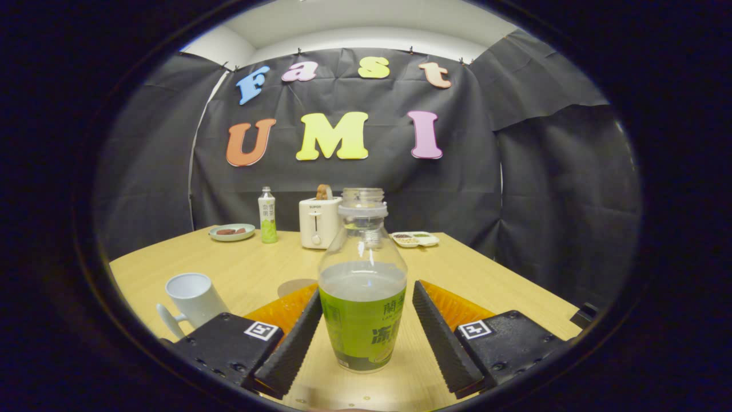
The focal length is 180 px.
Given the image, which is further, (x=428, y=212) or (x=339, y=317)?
(x=428, y=212)

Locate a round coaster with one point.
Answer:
(294, 286)

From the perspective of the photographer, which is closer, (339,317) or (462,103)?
(339,317)

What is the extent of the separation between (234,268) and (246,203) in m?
0.570

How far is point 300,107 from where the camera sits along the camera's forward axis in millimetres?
776

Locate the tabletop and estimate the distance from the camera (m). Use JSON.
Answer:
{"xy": [486, 274], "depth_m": 0.334}

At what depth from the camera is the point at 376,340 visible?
0.100 m

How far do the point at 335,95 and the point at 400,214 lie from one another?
79.2 centimetres

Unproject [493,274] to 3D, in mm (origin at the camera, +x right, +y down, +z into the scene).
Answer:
(281, 171, 329)

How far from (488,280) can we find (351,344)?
0.339 metres

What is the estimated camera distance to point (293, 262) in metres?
0.420

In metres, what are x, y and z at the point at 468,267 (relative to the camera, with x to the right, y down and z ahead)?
(0.241, 0.164, 0.388)

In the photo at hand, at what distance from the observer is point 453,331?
0.072 m

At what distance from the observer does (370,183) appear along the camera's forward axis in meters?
0.821

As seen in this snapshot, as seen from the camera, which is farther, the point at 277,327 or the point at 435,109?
the point at 435,109

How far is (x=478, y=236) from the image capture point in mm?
833

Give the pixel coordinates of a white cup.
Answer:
[194,300]

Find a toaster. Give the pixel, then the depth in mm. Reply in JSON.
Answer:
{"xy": [318, 222], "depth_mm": 519}

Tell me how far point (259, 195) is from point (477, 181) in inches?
43.13

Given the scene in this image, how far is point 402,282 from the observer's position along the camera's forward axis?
0.359 feet

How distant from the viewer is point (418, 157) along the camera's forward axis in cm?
81.5
